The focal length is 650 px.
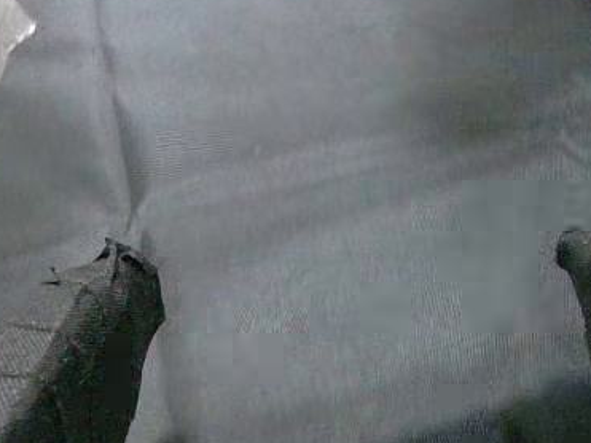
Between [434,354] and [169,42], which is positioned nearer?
[434,354]

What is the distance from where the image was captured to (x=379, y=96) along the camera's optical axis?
186mm

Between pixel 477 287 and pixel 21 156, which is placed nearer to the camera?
pixel 477 287

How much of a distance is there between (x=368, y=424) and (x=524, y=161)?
0.08m

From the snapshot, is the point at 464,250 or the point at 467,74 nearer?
the point at 464,250

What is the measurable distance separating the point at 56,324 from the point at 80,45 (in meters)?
0.15

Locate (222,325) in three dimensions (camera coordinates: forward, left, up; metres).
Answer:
(0.145, 0.016, -0.023)

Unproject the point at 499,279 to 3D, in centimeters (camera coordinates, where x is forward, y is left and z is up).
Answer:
(14.8, -4.7, -1.3)

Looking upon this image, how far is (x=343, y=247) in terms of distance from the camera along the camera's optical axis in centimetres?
15.6

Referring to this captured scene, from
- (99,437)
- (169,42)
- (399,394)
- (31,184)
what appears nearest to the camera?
(99,437)

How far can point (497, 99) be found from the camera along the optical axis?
0.599 feet

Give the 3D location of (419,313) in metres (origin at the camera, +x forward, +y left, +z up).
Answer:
(0.144, -0.028, -0.020)

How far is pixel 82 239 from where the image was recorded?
0.16 meters

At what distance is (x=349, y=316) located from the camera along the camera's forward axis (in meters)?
0.14

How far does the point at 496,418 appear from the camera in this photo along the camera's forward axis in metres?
0.13

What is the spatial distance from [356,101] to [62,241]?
87 millimetres

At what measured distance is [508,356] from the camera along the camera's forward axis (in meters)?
0.14

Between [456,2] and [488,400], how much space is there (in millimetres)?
134

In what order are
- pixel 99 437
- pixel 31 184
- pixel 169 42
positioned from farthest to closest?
pixel 169 42 > pixel 31 184 > pixel 99 437

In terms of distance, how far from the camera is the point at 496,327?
0.14 meters

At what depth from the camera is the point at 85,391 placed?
7.6 centimetres

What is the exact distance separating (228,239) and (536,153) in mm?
83

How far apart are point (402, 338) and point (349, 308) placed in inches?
0.53
